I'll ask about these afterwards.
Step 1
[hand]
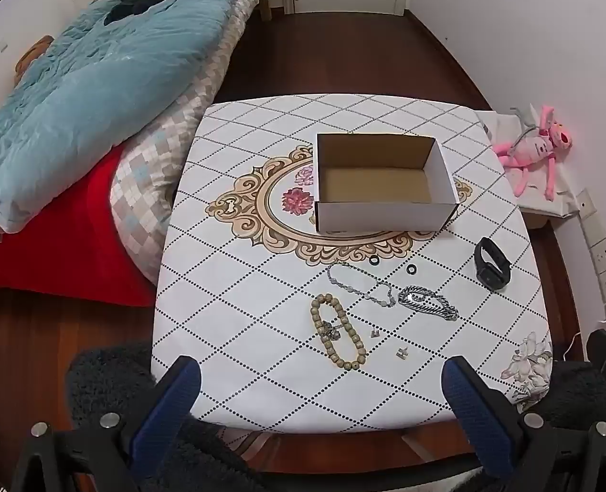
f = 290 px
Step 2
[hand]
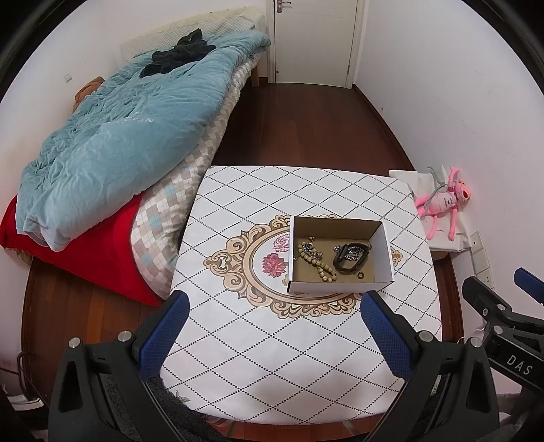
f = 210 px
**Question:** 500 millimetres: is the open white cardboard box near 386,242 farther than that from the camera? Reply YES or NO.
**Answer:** NO

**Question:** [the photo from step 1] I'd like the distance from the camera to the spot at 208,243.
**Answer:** about 395 millimetres

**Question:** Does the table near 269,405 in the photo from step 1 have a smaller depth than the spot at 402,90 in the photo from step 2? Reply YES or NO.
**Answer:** YES

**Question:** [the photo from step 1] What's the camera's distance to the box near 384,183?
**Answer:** about 419 millimetres

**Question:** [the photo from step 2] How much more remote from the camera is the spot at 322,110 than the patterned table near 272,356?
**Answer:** about 1205 millimetres

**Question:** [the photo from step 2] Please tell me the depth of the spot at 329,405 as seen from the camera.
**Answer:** about 253 millimetres

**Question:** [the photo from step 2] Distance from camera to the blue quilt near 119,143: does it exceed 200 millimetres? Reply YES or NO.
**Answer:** YES

